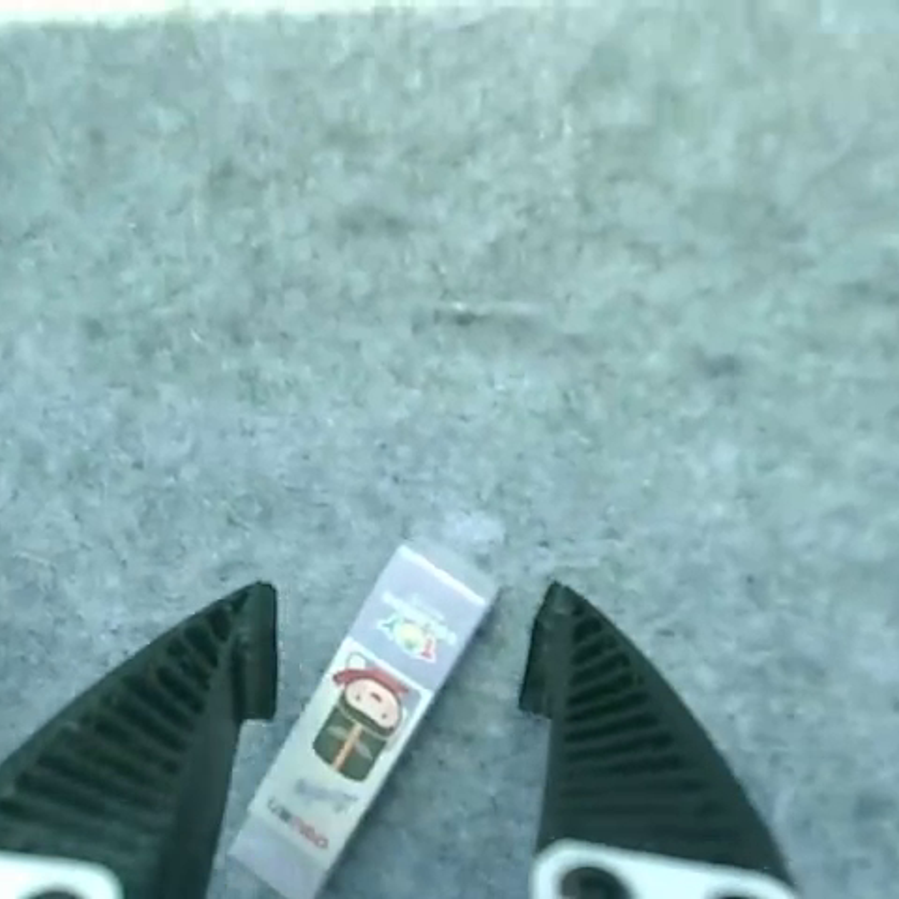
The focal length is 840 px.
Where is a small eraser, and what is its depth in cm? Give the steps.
Location: (429, 600)
Edges: (316, 693), (404, 746)
Size in pixels = √((404 − 316)² + (746 − 693)²) = 103 px
Real size ≈ 1.6 cm
Distance from the camera = focal length × real size / size in pixels = 840 × 1.6 / 103 = 13.0 cm
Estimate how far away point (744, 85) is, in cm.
12.4
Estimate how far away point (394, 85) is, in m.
0.139
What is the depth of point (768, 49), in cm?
12.3
